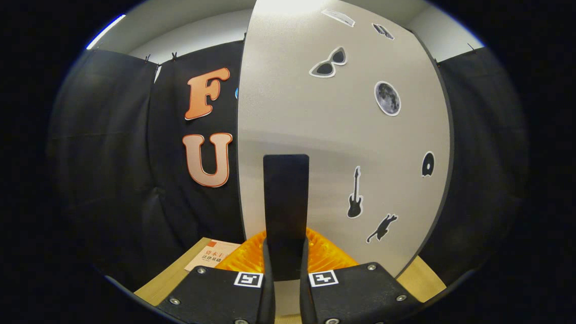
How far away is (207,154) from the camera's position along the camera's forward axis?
2.539 ft

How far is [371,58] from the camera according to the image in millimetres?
152

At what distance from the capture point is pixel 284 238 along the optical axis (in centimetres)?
12.6

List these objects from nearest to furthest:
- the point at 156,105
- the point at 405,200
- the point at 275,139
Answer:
1. the point at 275,139
2. the point at 405,200
3. the point at 156,105

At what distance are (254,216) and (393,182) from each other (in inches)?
6.66

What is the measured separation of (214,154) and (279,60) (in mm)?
718

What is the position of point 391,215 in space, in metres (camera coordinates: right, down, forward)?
(0.141, 0.084, 0.184)

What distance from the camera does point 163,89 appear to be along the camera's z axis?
76.0 cm

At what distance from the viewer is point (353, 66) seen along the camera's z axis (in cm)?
15.2

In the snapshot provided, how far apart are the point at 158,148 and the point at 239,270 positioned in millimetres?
1044

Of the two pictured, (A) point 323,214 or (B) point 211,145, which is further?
(B) point 211,145

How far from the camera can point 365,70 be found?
0.505 feet

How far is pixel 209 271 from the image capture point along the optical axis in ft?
0.213

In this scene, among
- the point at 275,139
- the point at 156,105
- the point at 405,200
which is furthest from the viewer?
the point at 156,105

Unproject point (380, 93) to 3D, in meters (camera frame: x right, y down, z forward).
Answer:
(0.111, -0.093, 0.160)

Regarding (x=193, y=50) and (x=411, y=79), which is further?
(x=193, y=50)

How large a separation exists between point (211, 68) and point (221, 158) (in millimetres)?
609

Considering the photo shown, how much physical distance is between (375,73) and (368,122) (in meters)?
0.077

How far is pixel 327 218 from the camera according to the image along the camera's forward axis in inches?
6.82

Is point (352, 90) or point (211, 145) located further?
point (211, 145)

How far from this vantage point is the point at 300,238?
0.126m

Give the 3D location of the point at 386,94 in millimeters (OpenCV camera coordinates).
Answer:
(121, -93, 160)

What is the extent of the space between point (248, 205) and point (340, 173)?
0.101 m
